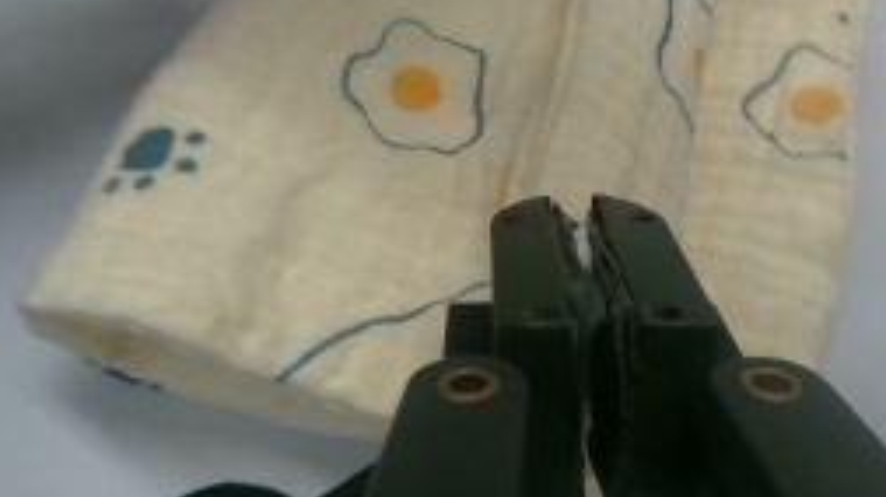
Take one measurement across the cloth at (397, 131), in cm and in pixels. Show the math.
Actual size ≈ 14.7 cm
Edges: (98, 174), (854, 68)
Apparent size = √((854 − 98)² + (174 − 68)²) = 763 px
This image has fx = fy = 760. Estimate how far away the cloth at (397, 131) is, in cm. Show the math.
Depth = focal length × actual size / apparent size = 760 × 14.7 / 763 = 14.6 cm
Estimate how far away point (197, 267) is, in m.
0.117
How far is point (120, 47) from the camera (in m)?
0.205
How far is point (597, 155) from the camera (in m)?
0.113
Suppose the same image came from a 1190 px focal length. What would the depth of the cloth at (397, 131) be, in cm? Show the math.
Depth = focal length × actual size / apparent size = 1190 × 14.7 / 763 = 22.9 cm
